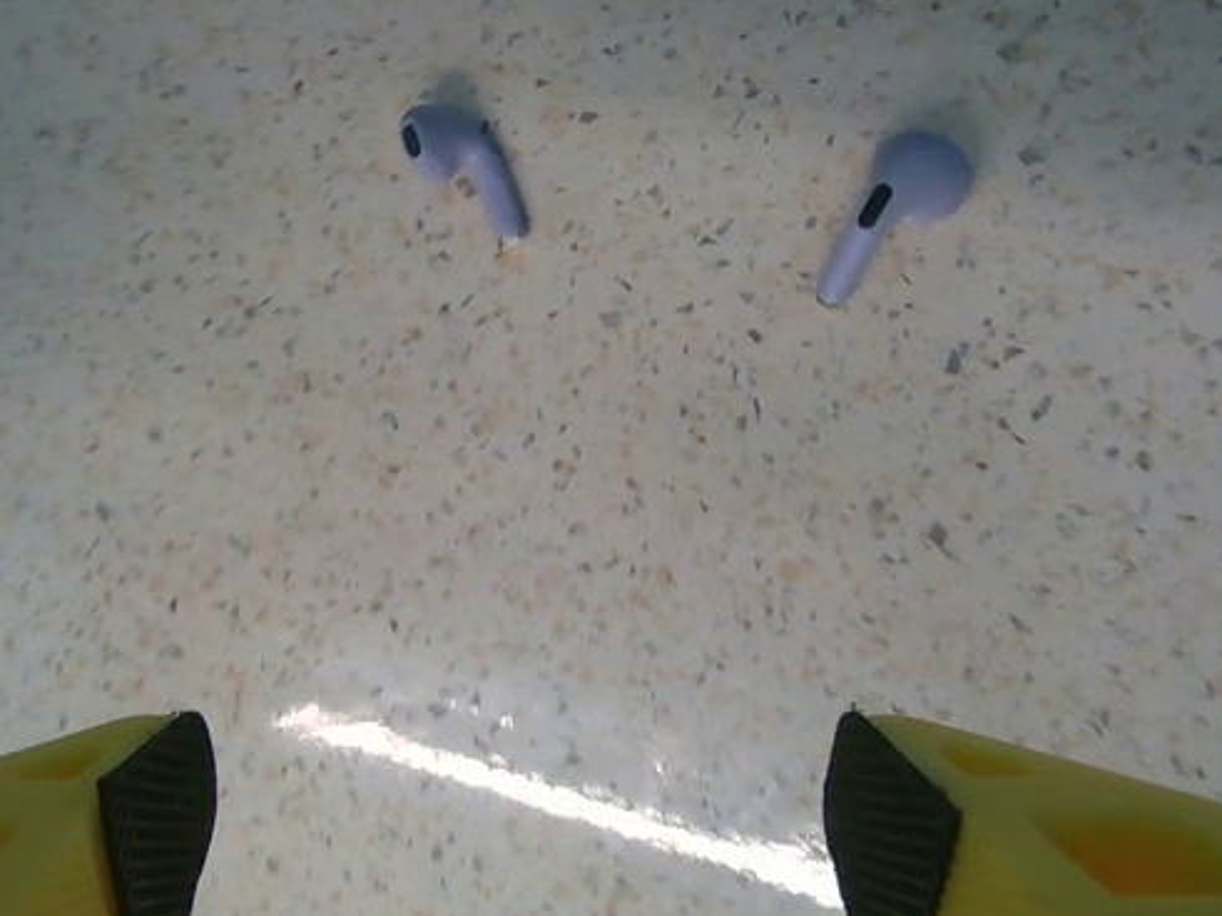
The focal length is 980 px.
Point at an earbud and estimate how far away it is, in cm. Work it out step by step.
Location: (444, 138)
Edges: (410, 112), (526, 213)
Size in pixels = √((526 − 410)² + (213 − 112)²) = 154 px
True size ≈ 2.9 cm
Distance = focal length × true size ÷ size in pixels = 980 × 2.9 ÷ 154 = 18.5 cm
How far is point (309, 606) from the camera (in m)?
0.224
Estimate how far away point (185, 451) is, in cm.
23.1
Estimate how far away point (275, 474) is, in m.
0.223
